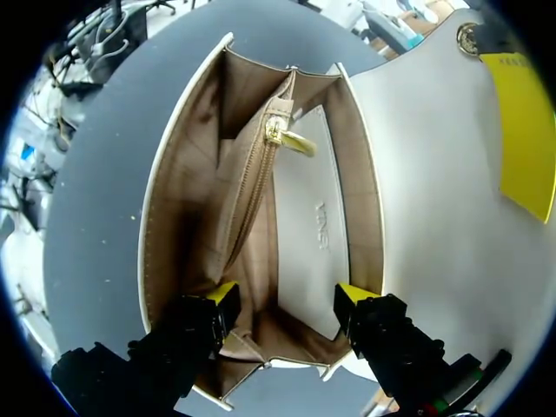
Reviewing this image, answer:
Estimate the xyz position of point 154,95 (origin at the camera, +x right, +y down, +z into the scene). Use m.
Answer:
(-0.152, -0.137, 0.133)

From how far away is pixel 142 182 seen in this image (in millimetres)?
133

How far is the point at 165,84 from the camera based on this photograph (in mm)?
138

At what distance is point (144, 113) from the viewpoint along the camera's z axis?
13.0 centimetres

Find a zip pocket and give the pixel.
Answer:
[248,200]

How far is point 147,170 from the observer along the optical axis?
13.5 centimetres

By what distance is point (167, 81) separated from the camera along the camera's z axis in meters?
0.14

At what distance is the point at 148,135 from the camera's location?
134 mm

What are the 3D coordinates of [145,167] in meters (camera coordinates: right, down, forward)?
(-0.137, -0.047, 0.134)

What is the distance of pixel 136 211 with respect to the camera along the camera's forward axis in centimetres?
13.0

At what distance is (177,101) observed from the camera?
147 mm

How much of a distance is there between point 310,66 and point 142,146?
0.27m
